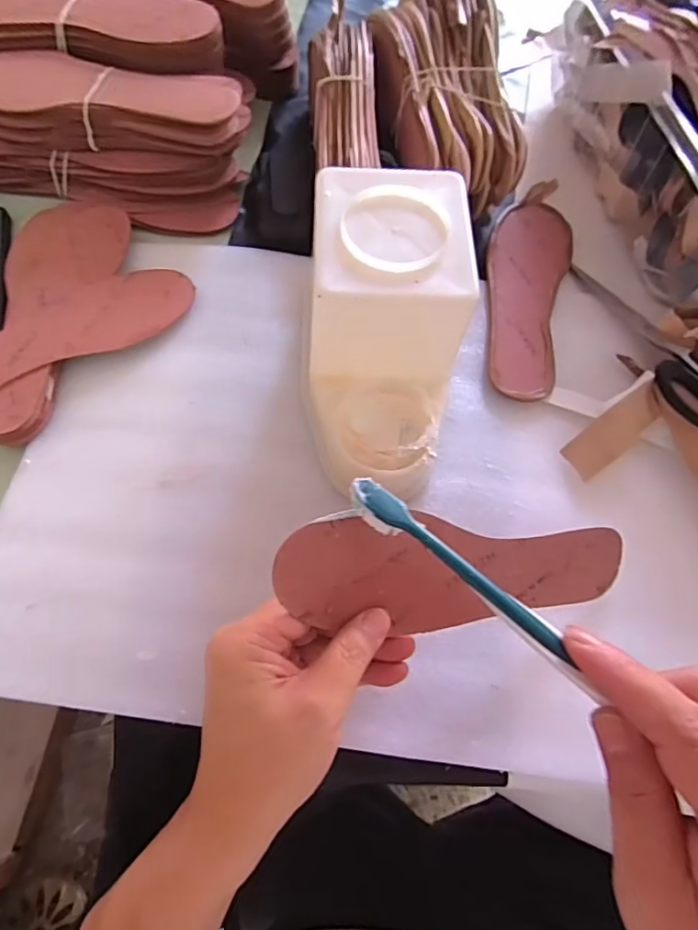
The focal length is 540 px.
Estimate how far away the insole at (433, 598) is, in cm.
30.6
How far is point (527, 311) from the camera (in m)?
0.46
